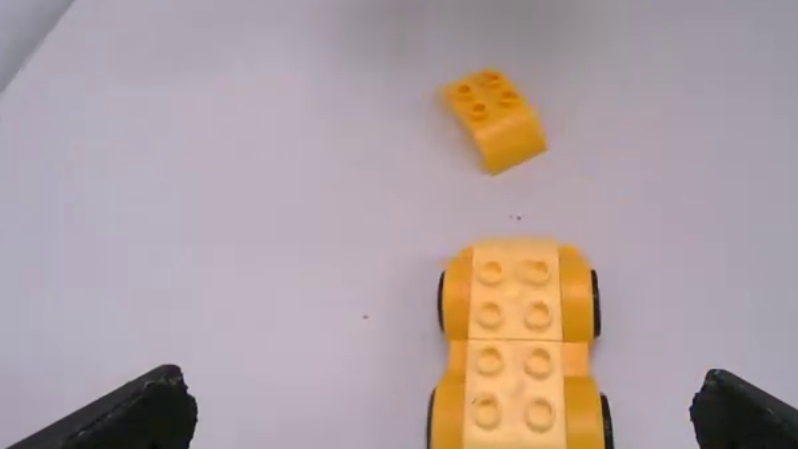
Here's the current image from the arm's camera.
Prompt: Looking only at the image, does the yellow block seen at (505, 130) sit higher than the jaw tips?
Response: Yes.

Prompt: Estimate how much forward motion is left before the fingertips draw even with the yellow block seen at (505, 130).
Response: 7 inches.

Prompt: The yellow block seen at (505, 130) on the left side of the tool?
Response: No.

